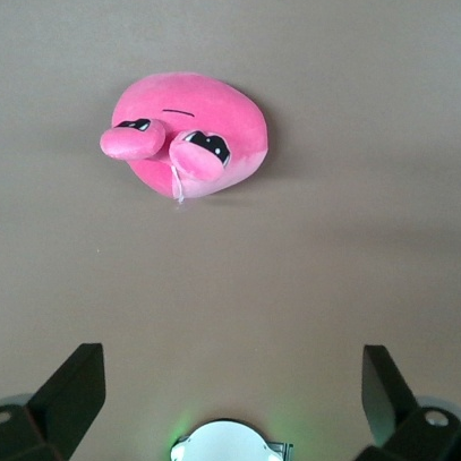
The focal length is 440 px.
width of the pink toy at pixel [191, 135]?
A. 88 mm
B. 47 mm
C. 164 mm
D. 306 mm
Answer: C.
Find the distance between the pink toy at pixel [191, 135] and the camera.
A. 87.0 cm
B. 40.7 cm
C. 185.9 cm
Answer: B.
